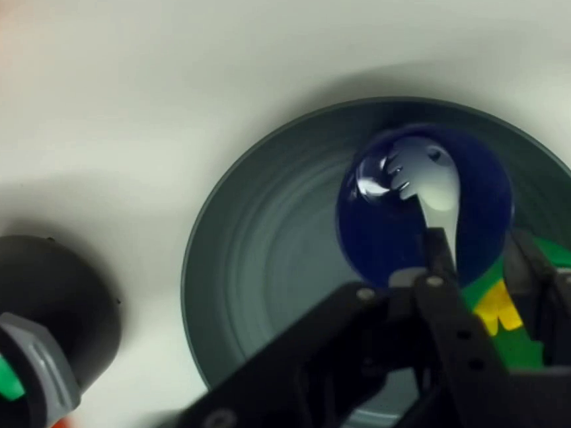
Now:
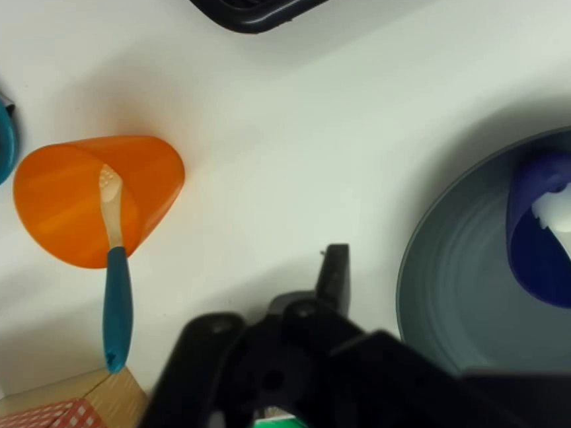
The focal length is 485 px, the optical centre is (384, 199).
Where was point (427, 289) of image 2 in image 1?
[236, 248]
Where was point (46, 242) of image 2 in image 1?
out of view
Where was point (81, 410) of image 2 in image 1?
out of view
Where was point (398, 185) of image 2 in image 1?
[239, 119]
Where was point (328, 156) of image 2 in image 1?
[166, 57]
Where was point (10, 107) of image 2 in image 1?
out of view
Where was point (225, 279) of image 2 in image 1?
out of view
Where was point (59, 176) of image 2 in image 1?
out of view
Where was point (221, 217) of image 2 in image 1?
[12, 90]
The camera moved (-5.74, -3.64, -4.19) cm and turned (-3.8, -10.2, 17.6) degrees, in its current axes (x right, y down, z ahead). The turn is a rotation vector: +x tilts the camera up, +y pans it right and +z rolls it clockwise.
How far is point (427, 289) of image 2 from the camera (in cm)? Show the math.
Match in image 1: (236, 248)
Lens distortion: small
Without the rotation = (236, 248) rotated by (3.8, 10.2, -17.6) degrees = (342, 243)
Parallax in x = 342 - 427 = -85 px
Pixels from centre = 342 - 384 = -42 px
Depth = (focal length * move right - pixels from centre * move ahead) / parallax = (485 * (-5.74) - (-42) * (-4.19)) / (-85) = (-2783.9 - 175.98) / (-85) = -2959.88 / (-85) = 34.8 cm
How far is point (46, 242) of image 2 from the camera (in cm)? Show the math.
Match in image 1: out of view, so can't triangulate
Estimated depth ≈ 29.7 cm
